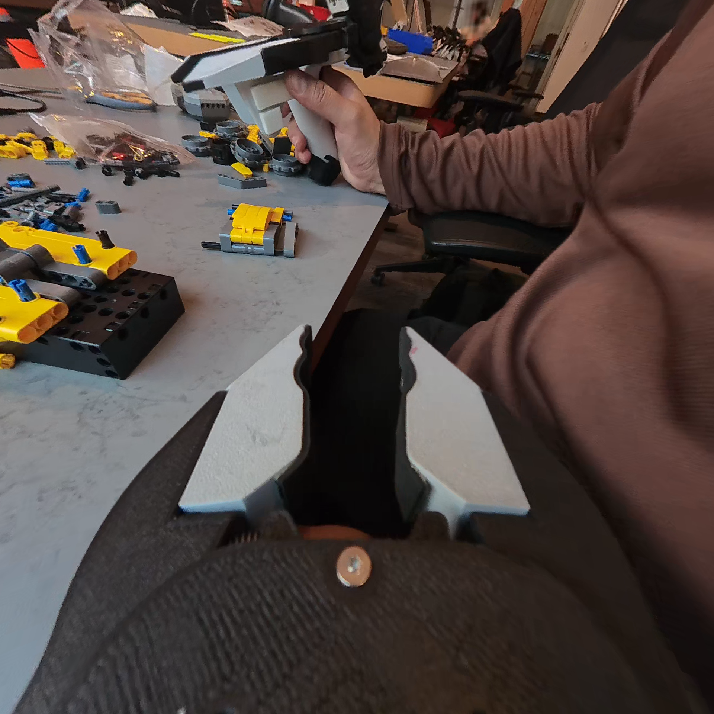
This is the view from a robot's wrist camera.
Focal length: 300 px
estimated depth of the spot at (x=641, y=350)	13.6cm
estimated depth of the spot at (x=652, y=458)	12.1cm
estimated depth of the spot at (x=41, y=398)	13.5cm
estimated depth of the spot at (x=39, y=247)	14.3cm
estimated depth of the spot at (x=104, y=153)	29.8cm
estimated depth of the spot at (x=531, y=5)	250.9cm
